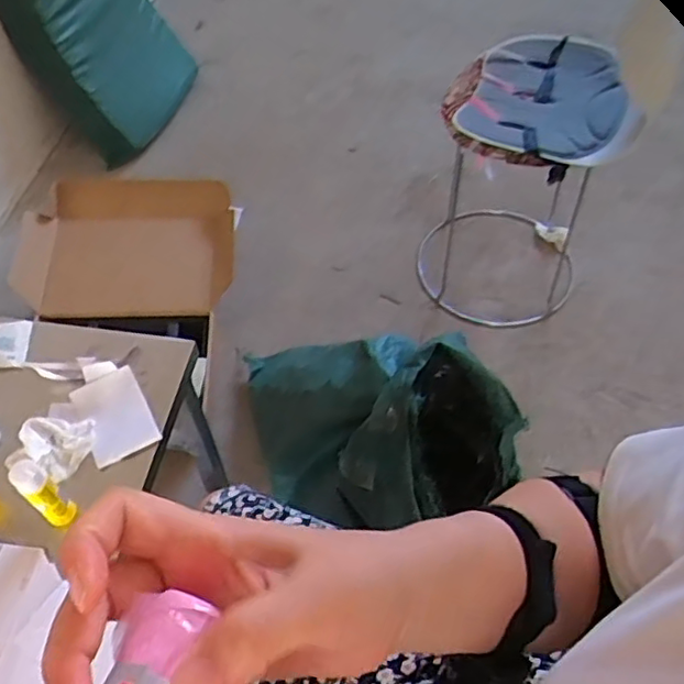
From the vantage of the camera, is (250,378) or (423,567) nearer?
(423,567)

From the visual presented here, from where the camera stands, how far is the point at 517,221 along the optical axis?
1.821 metres

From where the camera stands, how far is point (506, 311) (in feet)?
5.304

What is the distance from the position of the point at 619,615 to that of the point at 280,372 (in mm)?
1110

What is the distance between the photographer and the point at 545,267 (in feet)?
5.498

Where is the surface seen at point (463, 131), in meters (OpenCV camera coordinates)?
(0.223, -0.387, 1.241)

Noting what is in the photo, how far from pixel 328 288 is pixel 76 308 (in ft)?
1.956

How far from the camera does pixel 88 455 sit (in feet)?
2.657

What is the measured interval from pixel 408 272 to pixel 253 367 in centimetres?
51.6

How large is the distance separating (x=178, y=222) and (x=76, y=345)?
71.4cm

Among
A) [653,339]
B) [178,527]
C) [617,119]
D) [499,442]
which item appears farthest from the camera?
[653,339]

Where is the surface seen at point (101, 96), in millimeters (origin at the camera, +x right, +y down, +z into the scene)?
(-760, -778, 2138)

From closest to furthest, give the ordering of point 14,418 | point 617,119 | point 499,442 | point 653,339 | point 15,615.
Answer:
point 15,615, point 14,418, point 499,442, point 617,119, point 653,339

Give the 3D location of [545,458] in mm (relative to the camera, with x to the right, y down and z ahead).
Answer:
(407, 231, 1346)

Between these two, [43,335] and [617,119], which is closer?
[43,335]

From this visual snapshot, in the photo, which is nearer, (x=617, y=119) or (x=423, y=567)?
(x=423, y=567)

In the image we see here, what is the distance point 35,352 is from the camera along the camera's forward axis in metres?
0.916

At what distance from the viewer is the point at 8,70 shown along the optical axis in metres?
1.854

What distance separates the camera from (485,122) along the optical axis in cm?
124.2

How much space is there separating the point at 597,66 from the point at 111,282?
1.126m

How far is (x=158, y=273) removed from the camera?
1557 millimetres

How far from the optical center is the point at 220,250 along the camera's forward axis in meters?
1.588

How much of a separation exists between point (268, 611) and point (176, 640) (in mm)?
33
